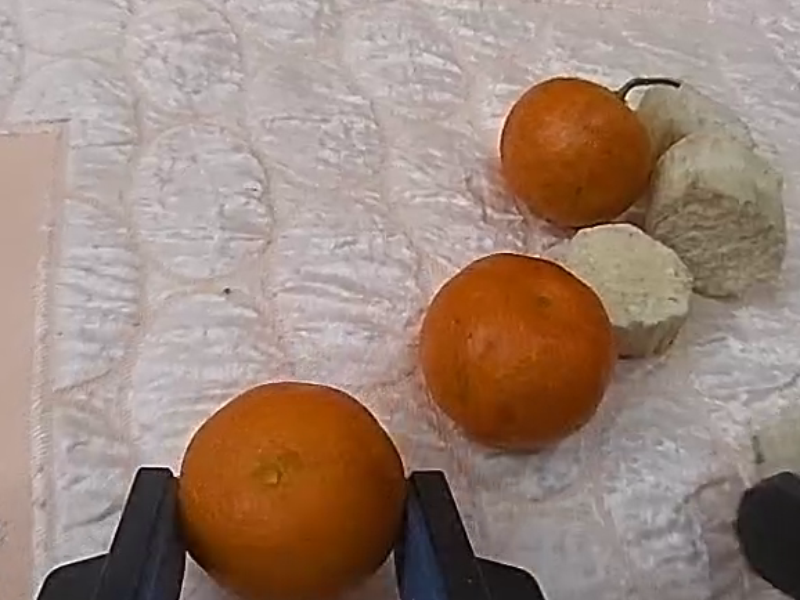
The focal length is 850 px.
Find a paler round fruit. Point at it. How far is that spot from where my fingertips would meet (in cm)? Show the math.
Where the fingertips would meet: at (283, 520), depth: about 13.1 cm
Paler round fruit: at (292, 481), depth: about 10.7 cm
Forward = object depth - fingertip depth = 10.7 - 13.1 = -2.4 cm
Right of the fingertips: about 0.1 cm
Down from the fingertips: about -1.1 cm
Straight-line distance = sqrt(forward^2 + right^2 + down^2) = sqrt((-2.4)^2 + 0.1^2 + (-1.1)^2) = 2.6 cm
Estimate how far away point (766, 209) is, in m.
0.155
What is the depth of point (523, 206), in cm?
18.3
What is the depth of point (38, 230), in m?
0.171
